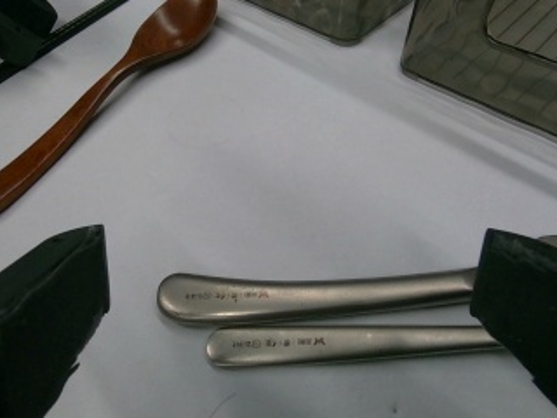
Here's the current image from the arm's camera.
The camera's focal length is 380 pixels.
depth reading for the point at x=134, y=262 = 0.15 meters
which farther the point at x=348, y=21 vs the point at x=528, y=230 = the point at x=348, y=21
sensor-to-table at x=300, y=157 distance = 0.17 meters
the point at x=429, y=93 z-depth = 0.20 meters
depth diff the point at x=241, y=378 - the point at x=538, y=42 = -0.09 meters
